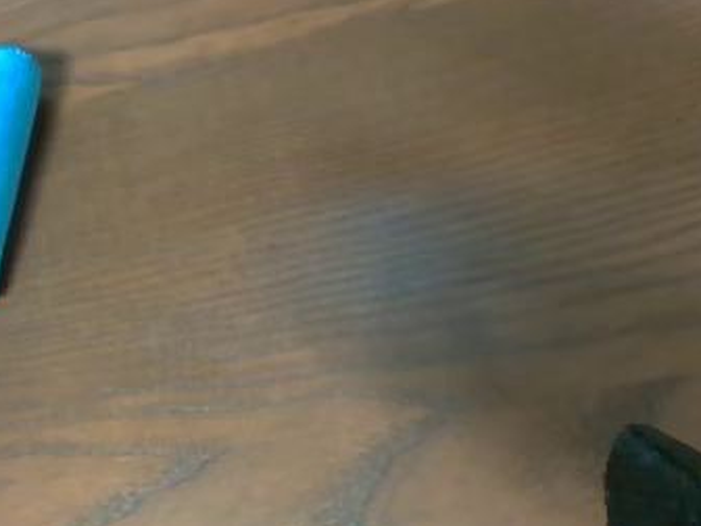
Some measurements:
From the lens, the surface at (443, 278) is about 0.260 m away.
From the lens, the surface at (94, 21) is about 0.338 m away.
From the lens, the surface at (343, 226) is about 0.273 m away.
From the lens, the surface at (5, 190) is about 0.284 m away.
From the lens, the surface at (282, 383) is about 0.253 m away.
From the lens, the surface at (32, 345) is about 0.274 m away.
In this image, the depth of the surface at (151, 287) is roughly 0.276 m.
